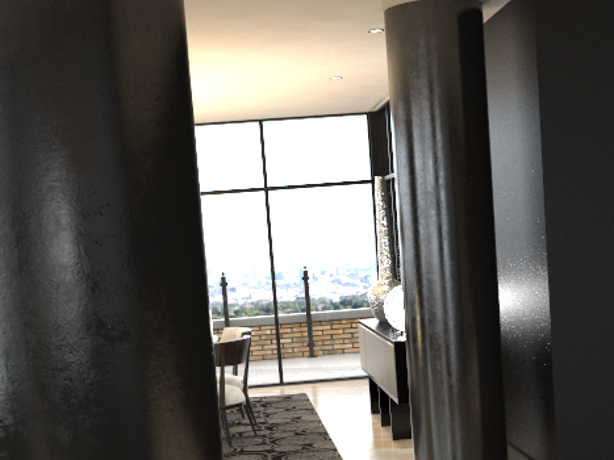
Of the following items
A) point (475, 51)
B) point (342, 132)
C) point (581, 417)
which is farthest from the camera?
point (342, 132)

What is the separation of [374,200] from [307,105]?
56.7 inches

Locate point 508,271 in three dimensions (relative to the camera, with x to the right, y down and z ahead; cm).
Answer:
(122, 25, 701)

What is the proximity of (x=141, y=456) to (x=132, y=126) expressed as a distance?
83 centimetres

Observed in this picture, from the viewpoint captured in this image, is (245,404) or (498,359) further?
(245,404)

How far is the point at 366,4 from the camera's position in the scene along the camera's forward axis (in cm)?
647

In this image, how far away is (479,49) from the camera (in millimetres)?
6549

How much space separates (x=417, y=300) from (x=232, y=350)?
238 centimetres

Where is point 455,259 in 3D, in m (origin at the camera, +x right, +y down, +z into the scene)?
(0.82, 0.17, 6.43)

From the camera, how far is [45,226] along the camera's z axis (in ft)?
9.24

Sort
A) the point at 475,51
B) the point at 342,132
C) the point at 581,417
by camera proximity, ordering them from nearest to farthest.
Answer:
the point at 581,417
the point at 475,51
the point at 342,132

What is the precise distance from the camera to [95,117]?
2888mm

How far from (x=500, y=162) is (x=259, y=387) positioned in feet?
18.4

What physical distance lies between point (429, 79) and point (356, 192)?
18.6 ft

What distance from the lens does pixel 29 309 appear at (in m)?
2.80

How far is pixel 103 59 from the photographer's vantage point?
9.55 feet

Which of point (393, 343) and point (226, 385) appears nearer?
point (393, 343)

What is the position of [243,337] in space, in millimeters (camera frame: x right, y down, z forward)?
(-474, 808, 8723)

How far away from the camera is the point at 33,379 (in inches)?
110

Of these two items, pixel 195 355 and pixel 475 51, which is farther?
pixel 475 51

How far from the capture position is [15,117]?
110 inches

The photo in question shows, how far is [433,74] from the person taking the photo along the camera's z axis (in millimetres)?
6445

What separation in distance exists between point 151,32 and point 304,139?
9.08 metres
